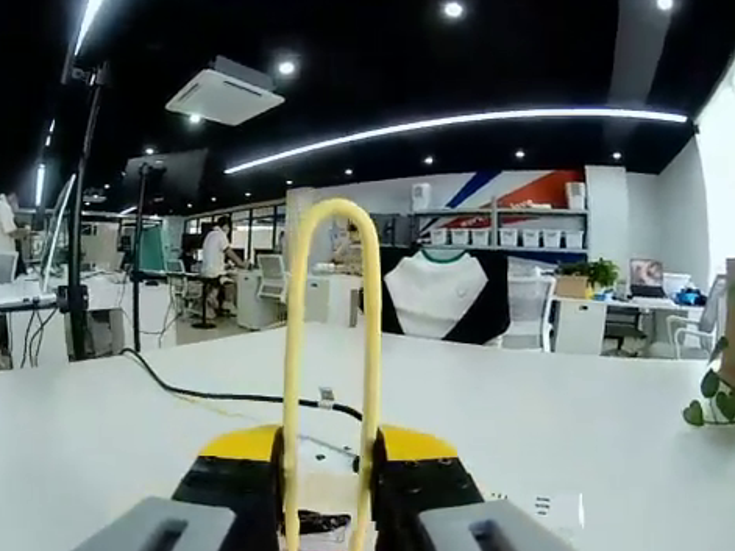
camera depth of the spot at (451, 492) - 6 centimeters
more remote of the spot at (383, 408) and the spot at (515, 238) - the spot at (515, 238)
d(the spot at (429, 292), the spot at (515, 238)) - 379 centimeters
